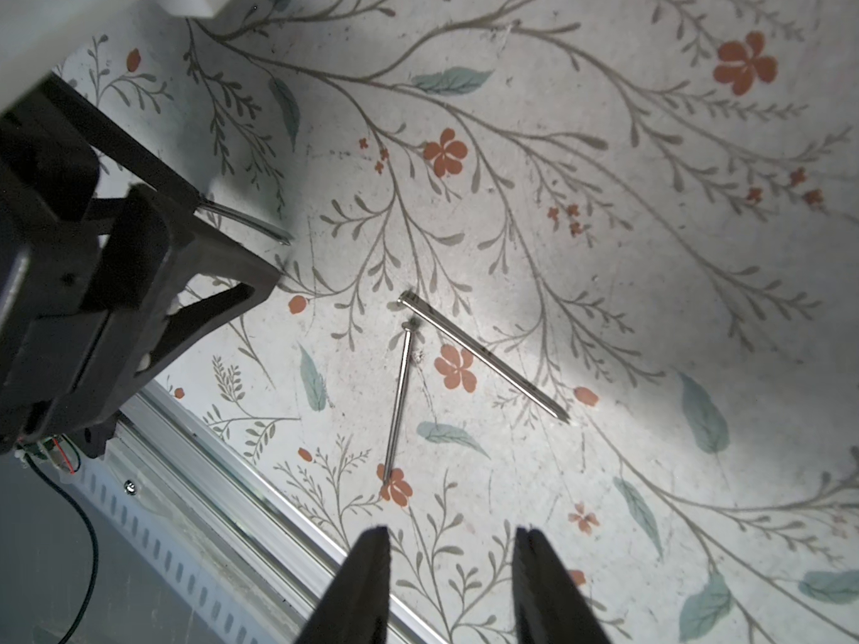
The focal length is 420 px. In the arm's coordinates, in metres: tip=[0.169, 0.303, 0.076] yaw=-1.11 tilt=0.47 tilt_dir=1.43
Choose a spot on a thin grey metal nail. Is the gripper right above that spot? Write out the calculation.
Thin grey metal nail: pixel (408, 298)
Spot straight below the gripper: (530, 419)
Offset right in the image: about -0.048 m
Offset up in the image: about 0.039 m
Image right, in the arm's axes = (cos(yaw), sin(yaw)) = (cos(-1.11), sin(-1.11)) = (0.445, -0.896)
Image up, in the arm's axes = (-sin(yaw), cos(yaw)) = (0.896, 0.445)
Move = offset right * image right + offset up * image up = -0.048 * (0.445, -0.896) + 0.039 * (0.896, 0.445) = (0.014, 0.060) m
Goal = tip + move = (0.169, 0.303) + (0.014, 0.060) = (0.183, 0.363) m
Distance to move = sqrt(0.014^2 + 0.060^2) = 0.062 m
Lined up (within 0.02 m)? 0.062 >= 0.02, so no
